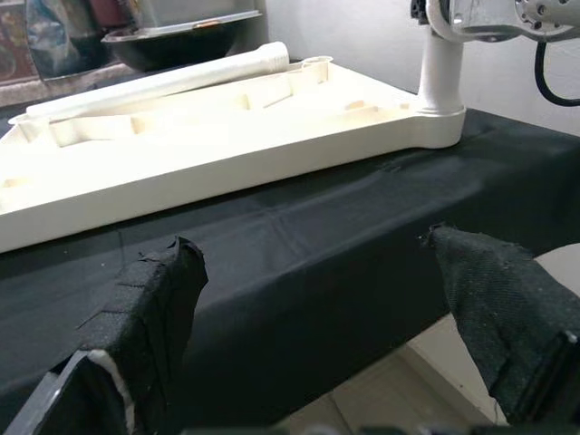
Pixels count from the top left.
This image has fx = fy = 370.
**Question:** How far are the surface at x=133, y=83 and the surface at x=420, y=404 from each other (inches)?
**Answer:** 35.5 in

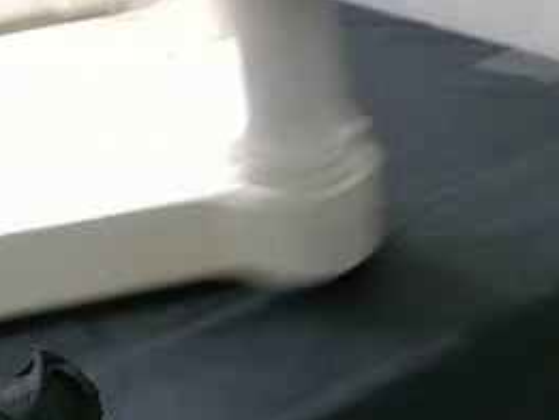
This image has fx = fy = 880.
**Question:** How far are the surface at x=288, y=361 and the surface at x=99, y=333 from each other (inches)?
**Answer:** 3.0 in

